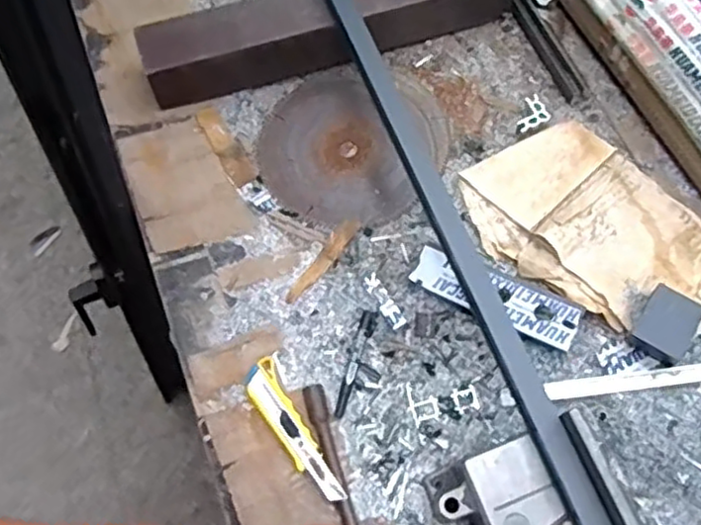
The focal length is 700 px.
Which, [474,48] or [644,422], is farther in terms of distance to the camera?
[474,48]

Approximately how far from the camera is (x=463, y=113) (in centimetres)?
99.1

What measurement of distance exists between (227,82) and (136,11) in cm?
19.2

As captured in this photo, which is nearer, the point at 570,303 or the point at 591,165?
the point at 570,303

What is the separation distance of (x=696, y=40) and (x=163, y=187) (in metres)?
0.706

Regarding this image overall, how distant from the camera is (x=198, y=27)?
0.935 metres

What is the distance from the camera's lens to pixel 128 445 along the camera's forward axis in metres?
1.492

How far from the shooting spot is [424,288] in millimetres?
867

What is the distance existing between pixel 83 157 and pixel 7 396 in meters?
1.015

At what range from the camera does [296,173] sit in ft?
3.123

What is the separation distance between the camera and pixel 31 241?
1.657 metres

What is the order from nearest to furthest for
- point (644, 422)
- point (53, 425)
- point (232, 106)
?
point (644, 422)
point (232, 106)
point (53, 425)

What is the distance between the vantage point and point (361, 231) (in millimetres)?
910

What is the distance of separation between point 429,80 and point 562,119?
0.200m

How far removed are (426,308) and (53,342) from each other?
105.8cm

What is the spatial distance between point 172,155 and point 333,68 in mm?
255

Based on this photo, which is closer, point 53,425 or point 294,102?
point 294,102

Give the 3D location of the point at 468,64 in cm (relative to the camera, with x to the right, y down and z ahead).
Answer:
(17.4, -29.1, 102.6)

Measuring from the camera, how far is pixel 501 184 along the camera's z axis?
92.9 centimetres

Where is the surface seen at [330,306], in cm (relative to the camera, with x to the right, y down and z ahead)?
(-2.4, 5.3, 86.7)

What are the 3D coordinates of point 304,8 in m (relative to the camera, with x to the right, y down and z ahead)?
(-0.062, -0.346, 0.962)

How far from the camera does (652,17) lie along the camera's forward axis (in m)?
0.897

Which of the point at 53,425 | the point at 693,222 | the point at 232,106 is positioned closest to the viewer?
the point at 693,222
